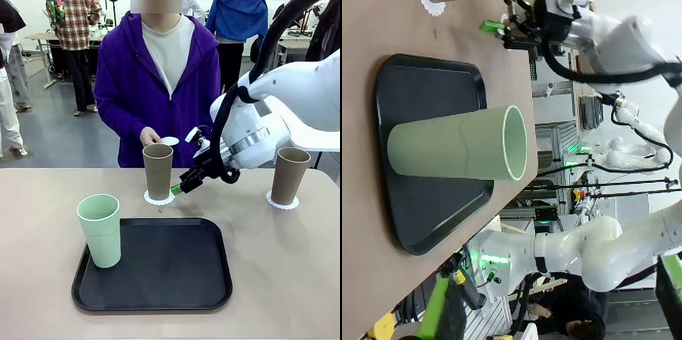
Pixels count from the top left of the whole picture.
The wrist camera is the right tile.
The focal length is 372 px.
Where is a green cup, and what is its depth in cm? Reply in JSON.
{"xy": [456, 156], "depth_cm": 39.6}
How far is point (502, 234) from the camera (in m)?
1.002
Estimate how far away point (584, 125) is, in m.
2.476
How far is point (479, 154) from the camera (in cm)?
38.8
